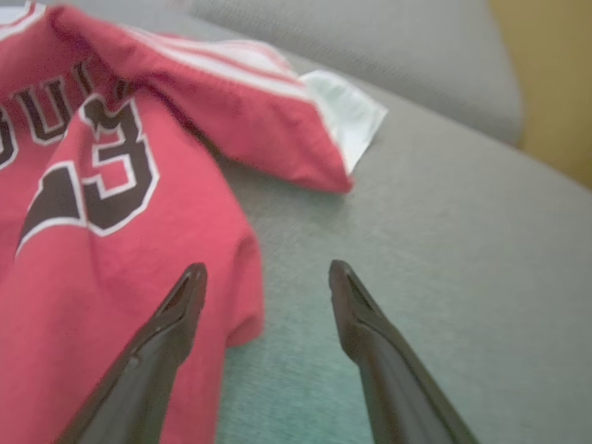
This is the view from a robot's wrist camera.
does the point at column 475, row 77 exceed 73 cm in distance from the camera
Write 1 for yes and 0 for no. 0
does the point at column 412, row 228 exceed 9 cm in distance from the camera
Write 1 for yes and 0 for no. 1
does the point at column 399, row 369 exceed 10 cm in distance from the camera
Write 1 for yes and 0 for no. 0
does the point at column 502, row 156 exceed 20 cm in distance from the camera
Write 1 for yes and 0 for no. 1
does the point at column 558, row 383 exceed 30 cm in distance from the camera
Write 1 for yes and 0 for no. 0
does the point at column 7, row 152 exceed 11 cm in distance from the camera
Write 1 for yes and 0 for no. 1
